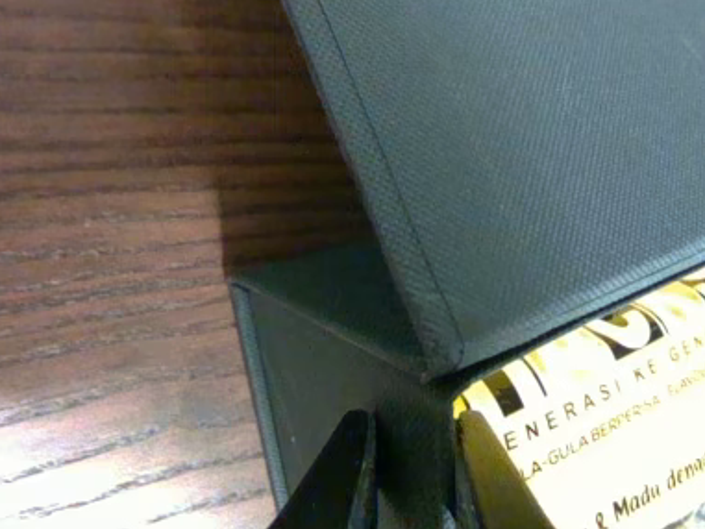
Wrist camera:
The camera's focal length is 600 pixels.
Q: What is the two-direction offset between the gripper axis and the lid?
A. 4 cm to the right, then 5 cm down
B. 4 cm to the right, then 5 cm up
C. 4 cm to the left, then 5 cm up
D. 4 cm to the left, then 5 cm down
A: B
